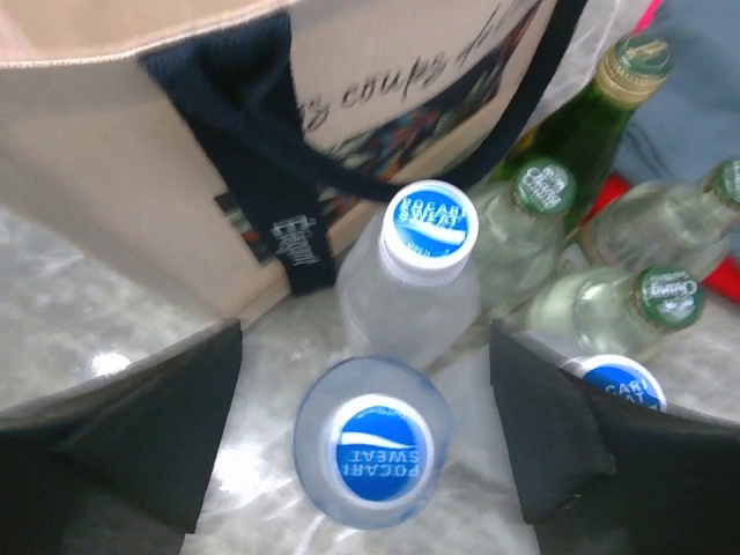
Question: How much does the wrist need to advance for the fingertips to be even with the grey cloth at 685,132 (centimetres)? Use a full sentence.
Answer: The forward offset of the grey cloth at 685,132 from the gripper's fingertips along the approach axis is 23.0 centimetres.

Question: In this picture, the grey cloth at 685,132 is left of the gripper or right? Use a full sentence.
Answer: To bring the tool in line with the grey cloth at 685,132, nudge it right.

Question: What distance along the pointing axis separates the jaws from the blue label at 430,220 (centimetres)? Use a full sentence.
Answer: The axial distance from the jaws to the blue label at 430,220 is 2.3 centimetres.

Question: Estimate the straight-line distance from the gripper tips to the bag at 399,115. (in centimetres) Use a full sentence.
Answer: Measured from the fingertips, the bag at 399,115 is 11.9 centimetres away.

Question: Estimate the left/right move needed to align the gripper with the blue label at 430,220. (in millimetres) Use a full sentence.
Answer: To be in line with the blue label at 430,220, the fingertips should slide 21 millimetres right.

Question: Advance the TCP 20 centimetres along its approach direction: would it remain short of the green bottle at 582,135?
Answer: no

